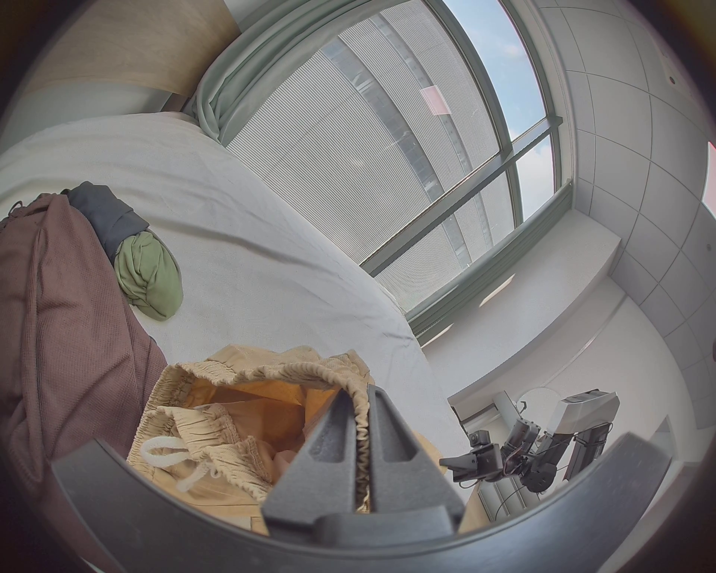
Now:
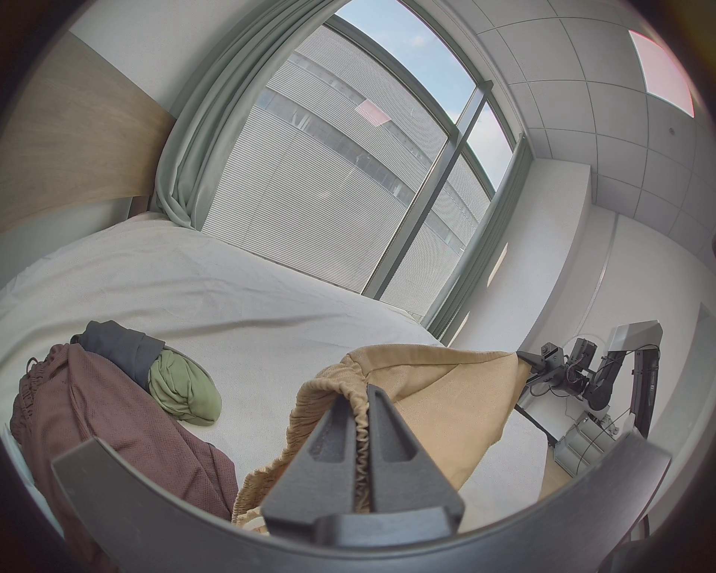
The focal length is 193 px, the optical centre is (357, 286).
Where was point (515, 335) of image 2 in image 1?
[486, 362]
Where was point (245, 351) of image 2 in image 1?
[226, 265]
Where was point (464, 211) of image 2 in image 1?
[485, 229]
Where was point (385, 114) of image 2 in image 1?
[446, 107]
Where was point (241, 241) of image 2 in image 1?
[261, 171]
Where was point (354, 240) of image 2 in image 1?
[371, 210]
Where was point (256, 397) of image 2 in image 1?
[219, 311]
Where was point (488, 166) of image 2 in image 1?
[525, 196]
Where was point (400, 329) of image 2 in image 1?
[384, 311]
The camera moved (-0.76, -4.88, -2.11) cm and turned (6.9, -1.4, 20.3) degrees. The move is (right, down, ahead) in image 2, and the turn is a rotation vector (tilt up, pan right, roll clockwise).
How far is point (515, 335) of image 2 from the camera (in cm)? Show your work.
In image 1: (486, 362)
Lens distortion: too large to triangulate
Depth ~ 155.3 cm
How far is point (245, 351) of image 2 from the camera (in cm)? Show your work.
In image 1: (226, 265)
Lens distortion: too large to triangulate
Depth ~ 38.0 cm
